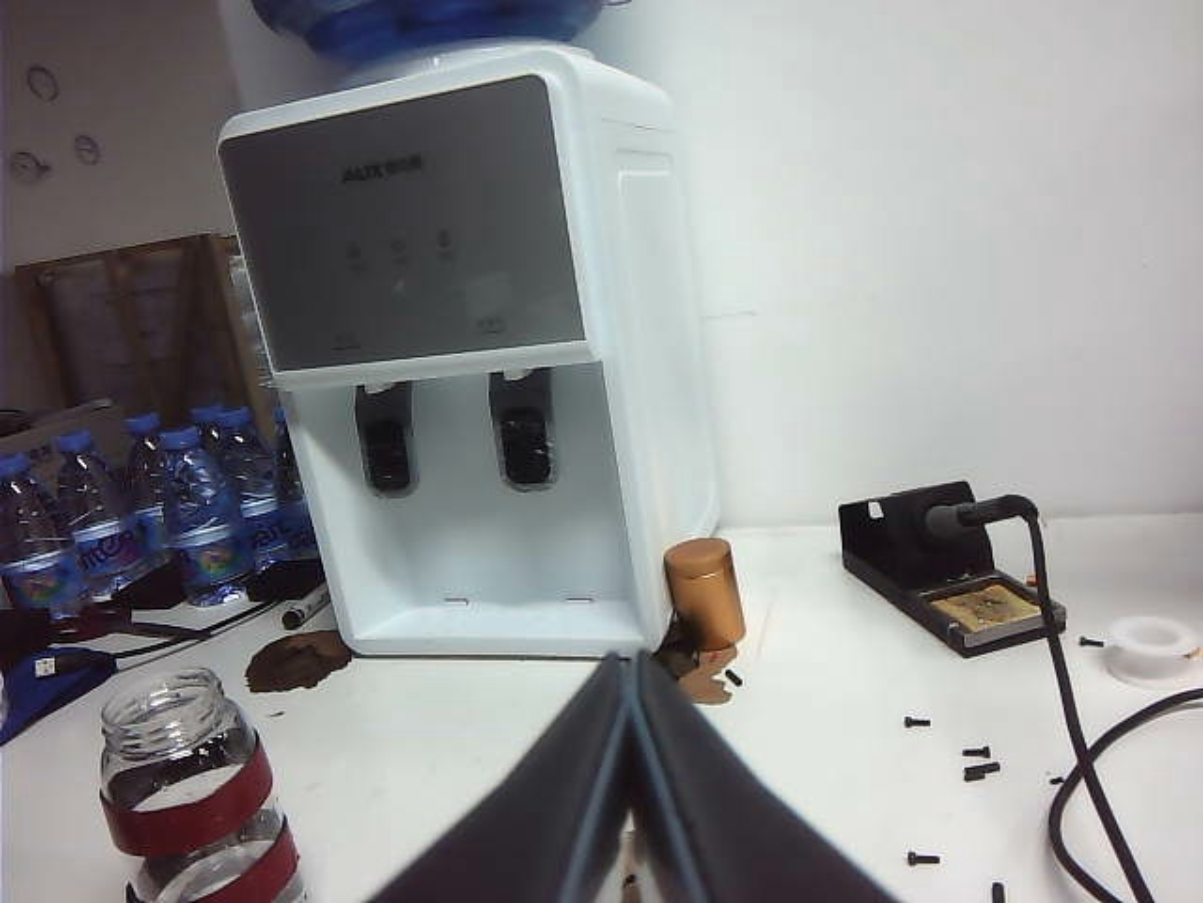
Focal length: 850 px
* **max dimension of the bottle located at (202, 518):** 163 millimetres
